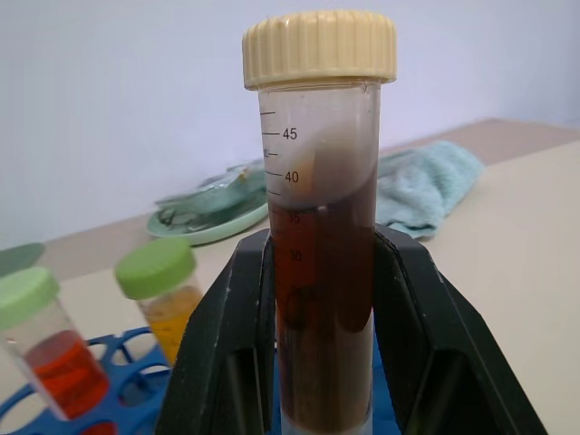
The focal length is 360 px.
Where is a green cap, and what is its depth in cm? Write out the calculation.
Pixel: (154, 269)
Edge pixels: (120, 284), (190, 252)
Span in pixels = √((190 − 120)² + (284 − 252)²) = 77 px
Real span ≈ 3.2 cm
Depth = focal length × real span / span in pixels = 360 × 3.2 / 77 = 15.0 cm
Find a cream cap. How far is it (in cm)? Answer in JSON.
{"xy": [321, 44], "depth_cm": 6.5}
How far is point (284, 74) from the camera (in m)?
0.07
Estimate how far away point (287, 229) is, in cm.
8.2
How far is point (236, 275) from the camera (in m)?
0.07
